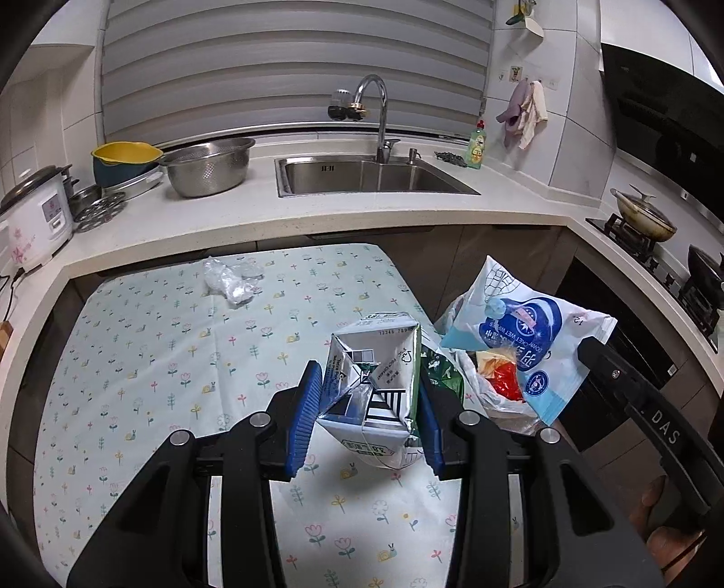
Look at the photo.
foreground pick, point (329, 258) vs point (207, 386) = point (207, 386)
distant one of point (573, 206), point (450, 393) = point (573, 206)
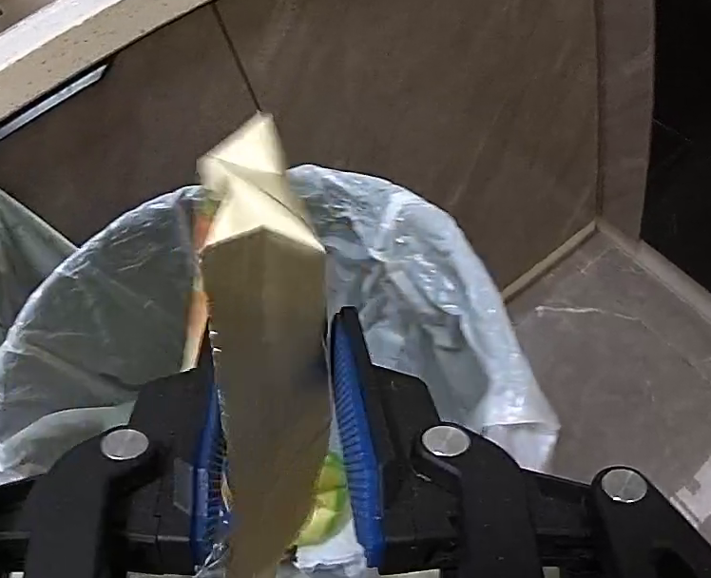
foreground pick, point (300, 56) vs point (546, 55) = point (300, 56)
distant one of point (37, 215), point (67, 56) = point (37, 215)
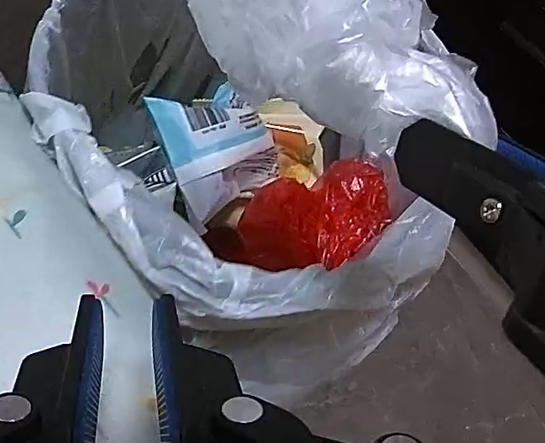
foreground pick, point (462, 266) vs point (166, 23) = point (166, 23)
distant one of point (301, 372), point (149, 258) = point (301, 372)
